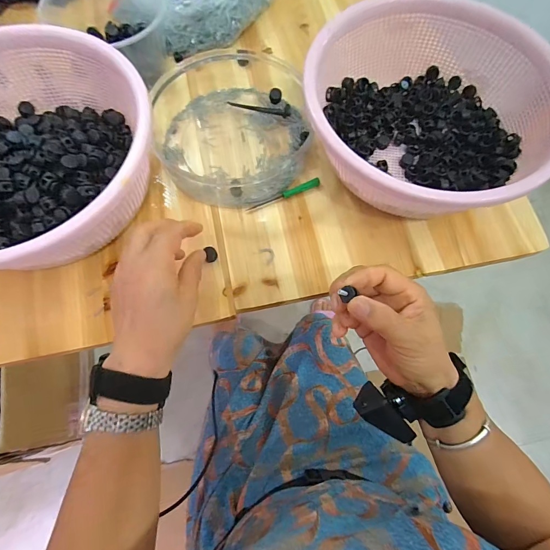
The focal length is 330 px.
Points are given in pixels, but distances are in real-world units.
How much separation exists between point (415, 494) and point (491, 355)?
90.6 centimetres

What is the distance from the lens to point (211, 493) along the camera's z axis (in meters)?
0.460

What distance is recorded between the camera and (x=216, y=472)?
1.584 ft

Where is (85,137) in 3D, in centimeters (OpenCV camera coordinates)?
(-22.1, -16.0, 40.6)

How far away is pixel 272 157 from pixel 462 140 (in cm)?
24.2

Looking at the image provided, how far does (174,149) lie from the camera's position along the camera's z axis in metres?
0.443

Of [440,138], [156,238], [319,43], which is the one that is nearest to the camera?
[156,238]

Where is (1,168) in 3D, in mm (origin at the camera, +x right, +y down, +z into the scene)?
(-300, -117, 386)

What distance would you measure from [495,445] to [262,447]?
0.321 m

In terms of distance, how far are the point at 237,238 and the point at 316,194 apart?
0.114 metres

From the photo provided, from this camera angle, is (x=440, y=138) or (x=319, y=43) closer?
(x=319, y=43)

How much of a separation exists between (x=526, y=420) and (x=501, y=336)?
297 millimetres

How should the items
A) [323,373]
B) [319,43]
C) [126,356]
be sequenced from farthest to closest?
[323,373] → [319,43] → [126,356]

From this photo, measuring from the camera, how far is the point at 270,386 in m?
0.606

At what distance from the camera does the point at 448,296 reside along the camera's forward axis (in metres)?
1.175

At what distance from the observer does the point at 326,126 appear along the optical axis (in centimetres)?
32.6

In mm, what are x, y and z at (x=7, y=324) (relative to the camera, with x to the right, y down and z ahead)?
(-292, 54, 379)

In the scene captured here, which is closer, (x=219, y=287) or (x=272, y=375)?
(x=219, y=287)

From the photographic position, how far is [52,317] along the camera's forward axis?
37.7 cm

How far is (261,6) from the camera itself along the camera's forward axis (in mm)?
532

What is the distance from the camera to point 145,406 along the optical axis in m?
0.269

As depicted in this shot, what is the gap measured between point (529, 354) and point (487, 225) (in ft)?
3.185
